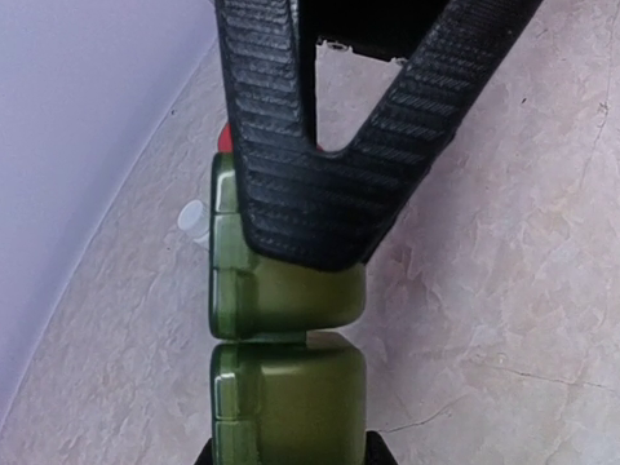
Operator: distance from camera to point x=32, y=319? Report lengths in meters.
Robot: about 0.580 meters
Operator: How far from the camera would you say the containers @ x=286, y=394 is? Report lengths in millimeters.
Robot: about 63 millimeters
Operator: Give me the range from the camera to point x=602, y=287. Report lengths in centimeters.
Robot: about 21.3 centimeters
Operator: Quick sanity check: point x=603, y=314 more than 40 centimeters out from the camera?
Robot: no
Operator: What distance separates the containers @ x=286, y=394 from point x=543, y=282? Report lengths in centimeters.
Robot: about 22.0 centimeters
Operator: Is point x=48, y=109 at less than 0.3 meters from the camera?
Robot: no
